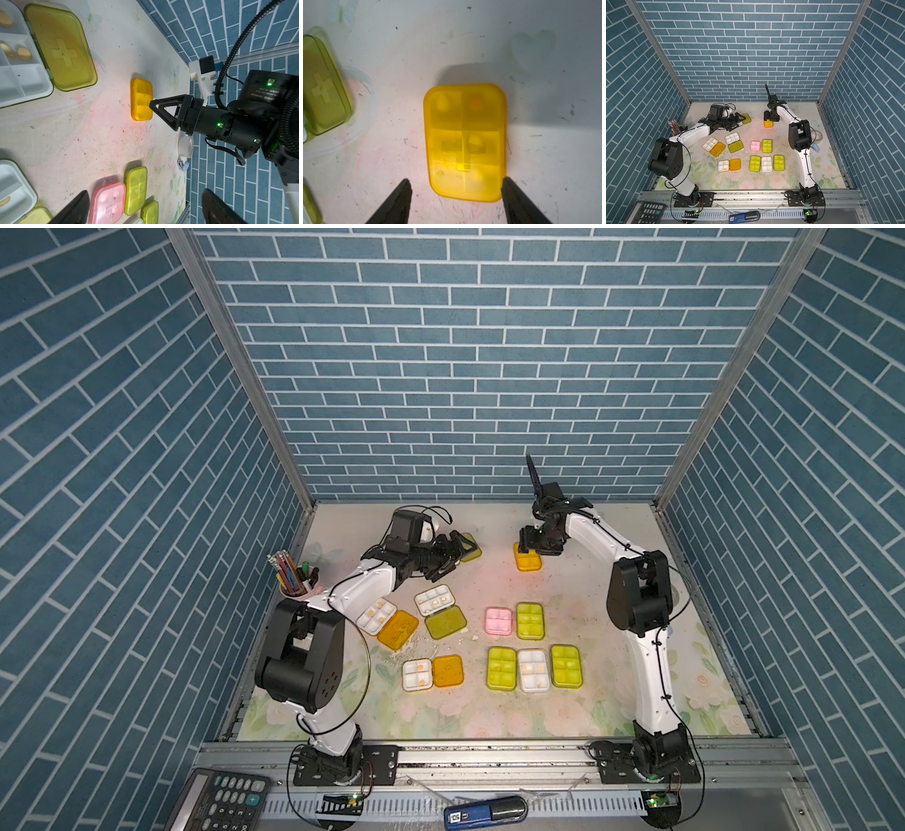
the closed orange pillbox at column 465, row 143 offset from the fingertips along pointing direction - 1 inch.
